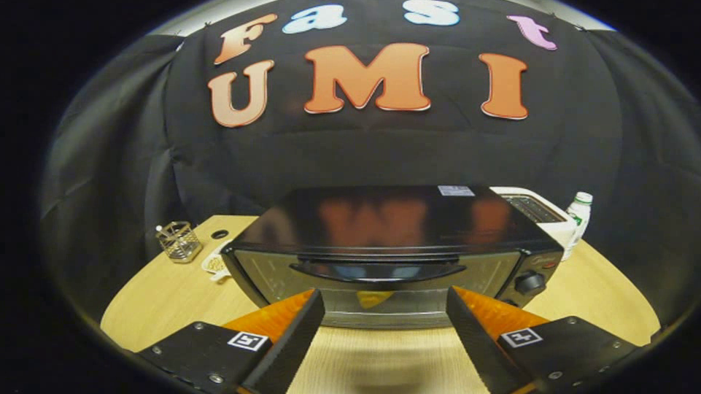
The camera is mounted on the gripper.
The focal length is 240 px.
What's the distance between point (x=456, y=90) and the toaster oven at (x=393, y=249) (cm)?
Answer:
It comes to 58.0 centimeters.
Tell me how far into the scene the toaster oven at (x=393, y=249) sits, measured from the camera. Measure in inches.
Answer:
Roughly 8.3 inches from the viewpoint.
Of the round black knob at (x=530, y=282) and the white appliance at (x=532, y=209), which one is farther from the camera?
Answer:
The white appliance is further away.
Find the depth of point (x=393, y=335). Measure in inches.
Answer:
I'd estimate 11.4 inches.
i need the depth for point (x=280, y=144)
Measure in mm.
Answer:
735 millimeters from the camera.
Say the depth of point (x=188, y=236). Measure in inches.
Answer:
20.9 inches from the camera.
